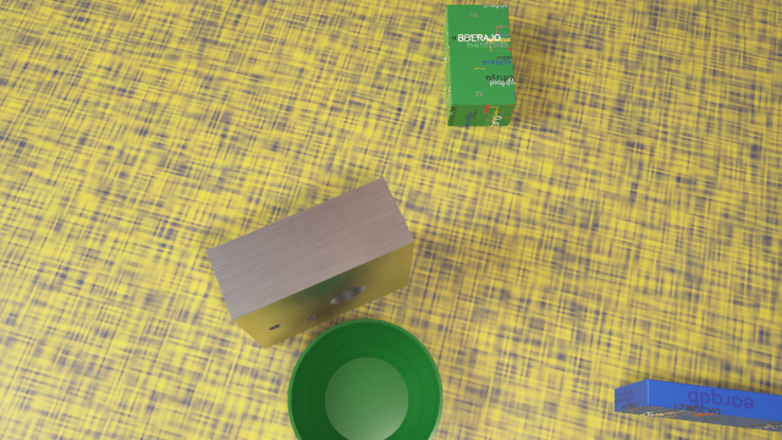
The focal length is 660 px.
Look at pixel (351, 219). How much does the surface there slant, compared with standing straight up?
Roughly 90 degrees

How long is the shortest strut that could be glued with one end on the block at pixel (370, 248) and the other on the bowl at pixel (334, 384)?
Roughly 1.4 cm

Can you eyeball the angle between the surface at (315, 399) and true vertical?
Roughly 39 degrees

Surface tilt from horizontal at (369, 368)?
Roughly 0 degrees

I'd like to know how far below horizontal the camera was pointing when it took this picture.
Roughly 70 degrees

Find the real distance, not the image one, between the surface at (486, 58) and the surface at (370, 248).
Roughly 25.3 cm

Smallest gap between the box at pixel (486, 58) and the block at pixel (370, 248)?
Roughly 12.6 cm

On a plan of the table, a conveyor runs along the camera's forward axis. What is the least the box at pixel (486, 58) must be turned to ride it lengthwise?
Roughly 2 degrees

